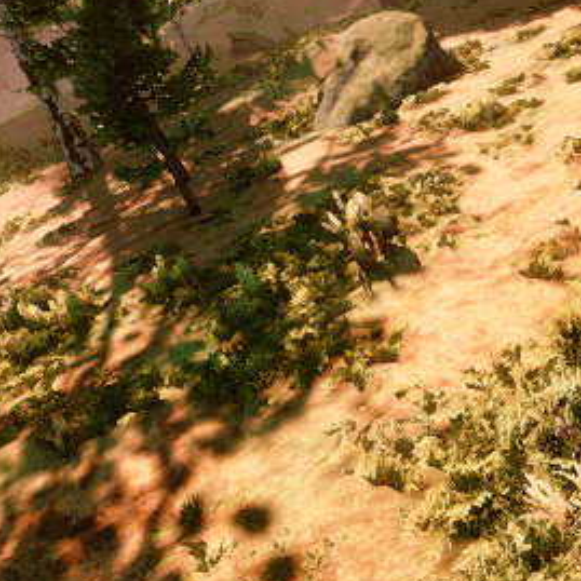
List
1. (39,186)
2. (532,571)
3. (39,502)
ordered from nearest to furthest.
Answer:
1. (532,571)
2. (39,502)
3. (39,186)

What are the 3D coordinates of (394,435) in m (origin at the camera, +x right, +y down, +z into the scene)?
(0.63, 0.84, 4.21)

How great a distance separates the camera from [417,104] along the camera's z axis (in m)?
11.0

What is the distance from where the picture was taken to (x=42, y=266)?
12384 millimetres

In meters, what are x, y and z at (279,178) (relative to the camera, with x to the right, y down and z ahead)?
(-0.14, -1.79, 10.61)

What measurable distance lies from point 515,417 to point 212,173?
32.3ft

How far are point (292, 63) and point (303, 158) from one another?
6.21 meters

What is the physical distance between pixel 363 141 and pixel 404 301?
539 centimetres

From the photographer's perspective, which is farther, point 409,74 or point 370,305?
point 409,74

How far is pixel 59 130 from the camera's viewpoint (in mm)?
16851

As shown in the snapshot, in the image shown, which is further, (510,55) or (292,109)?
(292,109)

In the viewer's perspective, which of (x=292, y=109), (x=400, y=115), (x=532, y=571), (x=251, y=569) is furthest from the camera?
(x=292, y=109)

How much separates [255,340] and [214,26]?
30.4 metres

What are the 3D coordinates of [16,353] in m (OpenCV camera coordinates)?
(-3.09, 0.65, 8.26)

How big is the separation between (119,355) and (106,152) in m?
13.0

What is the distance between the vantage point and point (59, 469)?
5783mm

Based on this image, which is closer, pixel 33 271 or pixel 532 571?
pixel 532 571

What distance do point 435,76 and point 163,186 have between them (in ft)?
19.0

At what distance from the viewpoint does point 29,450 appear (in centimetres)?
628

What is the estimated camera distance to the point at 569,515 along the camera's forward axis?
322 centimetres

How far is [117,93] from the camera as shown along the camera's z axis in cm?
931

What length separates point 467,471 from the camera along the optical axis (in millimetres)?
3677

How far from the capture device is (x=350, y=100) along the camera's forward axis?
1201 centimetres
